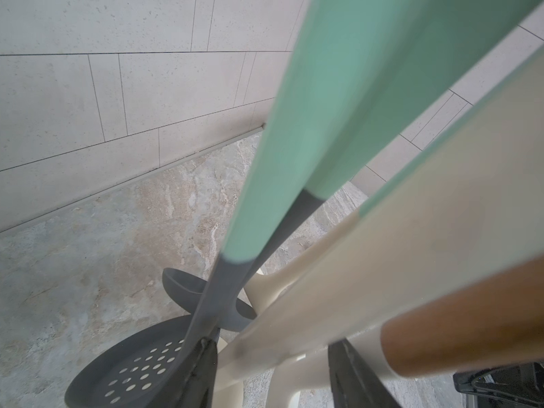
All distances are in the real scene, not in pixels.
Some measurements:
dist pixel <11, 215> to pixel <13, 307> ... 4.9in.
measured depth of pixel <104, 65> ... 12.1in.
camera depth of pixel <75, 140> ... 13.1in.
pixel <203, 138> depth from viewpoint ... 21.8in.
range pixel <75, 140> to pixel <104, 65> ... 4.3in.
